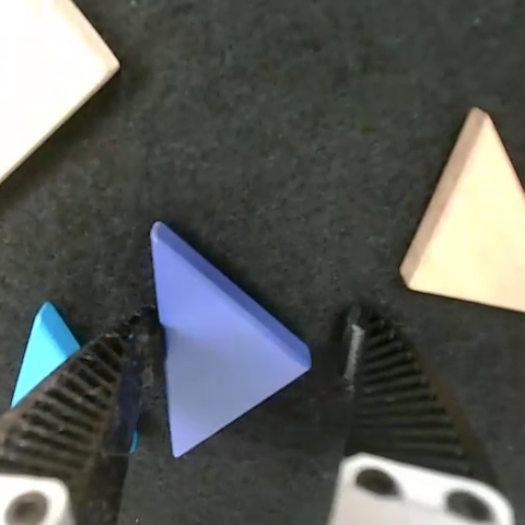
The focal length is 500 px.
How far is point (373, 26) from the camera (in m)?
0.090
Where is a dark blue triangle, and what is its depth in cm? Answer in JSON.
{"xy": [216, 345], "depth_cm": 11.7}
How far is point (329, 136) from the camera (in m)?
0.100
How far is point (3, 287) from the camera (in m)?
0.124
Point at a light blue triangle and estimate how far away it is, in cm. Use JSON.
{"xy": [46, 345], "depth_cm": 12.1}
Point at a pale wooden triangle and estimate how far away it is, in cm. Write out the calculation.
Location: (479, 220)
Edges: (472, 301), (503, 145)
Size in the image = √((503 - 472)² + (301 - 145)²) = 159 px
Real size ≈ 3.3 cm
Distance = focal length · real size / size in the image = 500 · 3.3 / 159 = 10.4 cm
